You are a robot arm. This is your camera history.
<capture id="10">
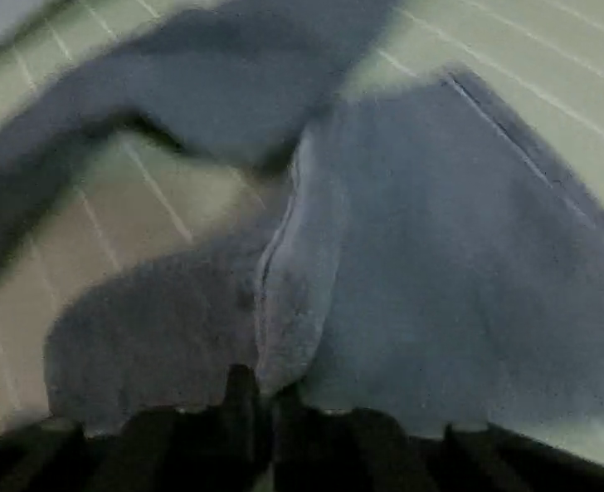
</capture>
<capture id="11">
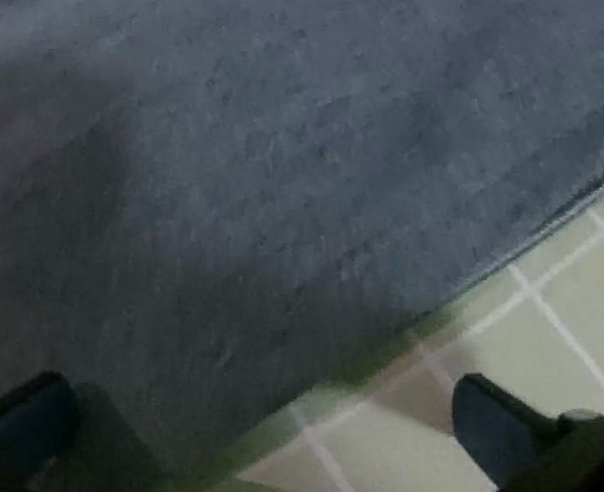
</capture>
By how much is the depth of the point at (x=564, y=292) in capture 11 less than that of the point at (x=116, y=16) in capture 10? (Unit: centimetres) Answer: 29.8 centimeters.
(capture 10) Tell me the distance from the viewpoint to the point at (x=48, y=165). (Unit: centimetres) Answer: 33.9 centimeters.
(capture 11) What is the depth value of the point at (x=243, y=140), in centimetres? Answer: 18.8 centimeters.
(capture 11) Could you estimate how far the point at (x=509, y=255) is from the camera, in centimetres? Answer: 17.3 centimeters.
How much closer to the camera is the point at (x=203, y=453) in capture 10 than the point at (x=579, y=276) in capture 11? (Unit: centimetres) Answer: 8.2 centimeters.
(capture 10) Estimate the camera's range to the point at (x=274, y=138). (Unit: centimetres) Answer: 30.4 centimeters.
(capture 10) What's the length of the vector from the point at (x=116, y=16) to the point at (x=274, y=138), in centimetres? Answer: 25.4 centimeters.
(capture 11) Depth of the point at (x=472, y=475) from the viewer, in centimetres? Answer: 14.5 centimeters.
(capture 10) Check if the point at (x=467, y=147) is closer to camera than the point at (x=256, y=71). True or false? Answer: True.
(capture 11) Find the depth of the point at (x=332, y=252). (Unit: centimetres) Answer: 17.0 centimeters.
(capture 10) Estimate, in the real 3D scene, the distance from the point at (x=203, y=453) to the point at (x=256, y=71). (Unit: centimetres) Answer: 27.7 centimeters.
